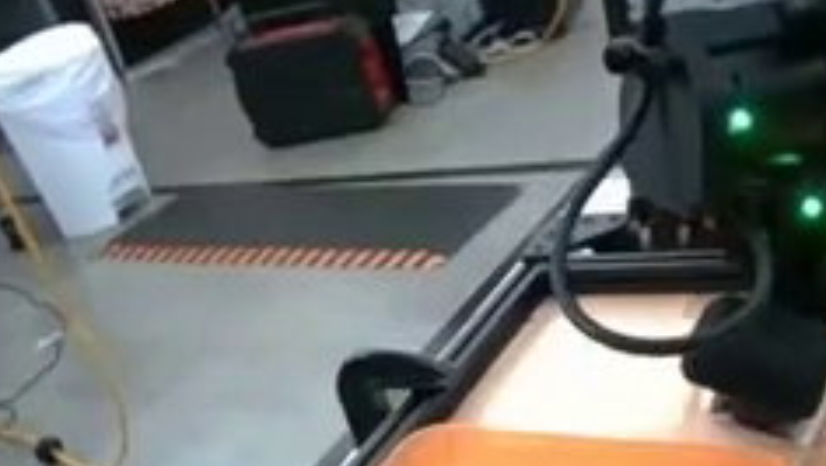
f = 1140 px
> If the camera pans right, will the white bin near (47, 89) drift toward the middle of the frame? Return JSON.
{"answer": "no"}
> Suppose the image is cut down the middle and the two halves trade places. Would the white bin near (47, 89) then sit in the left-hand half? Return JSON.
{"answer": "no"}
